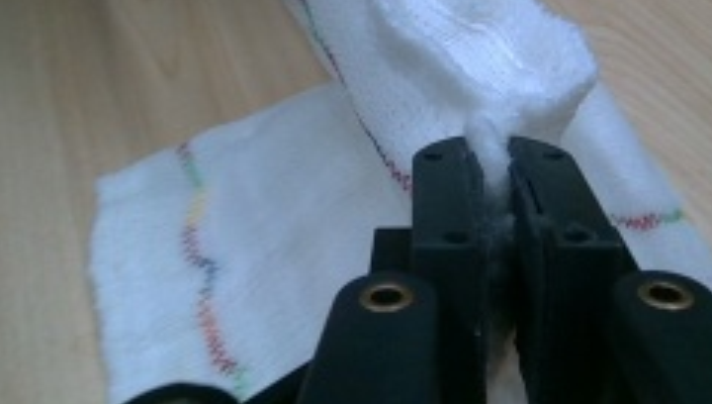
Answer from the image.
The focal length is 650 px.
Kindly provide the distance between pixel 663,28 and the cloth at 446,43. I need it in m. 0.172 meters
Q: distance between pixel 22,155 and pixel 4,34 (m)? 0.068 meters
Guess how far pixel 22,155 is from the lens. I need it in m. 0.235 meters
How far off is pixel 90,1 from pixel 105,378 (m)? 0.163 meters
Is pixel 90,1 or is the cloth at 446,43 the farther one from the camera? pixel 90,1
